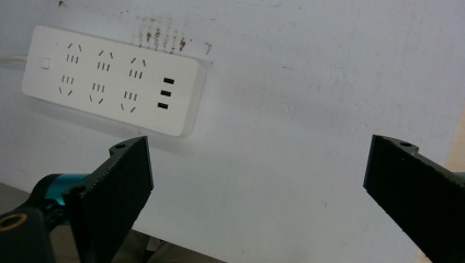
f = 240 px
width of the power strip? 8.2 cm.
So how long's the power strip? 21.5 cm.
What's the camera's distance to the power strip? 26.6 cm.
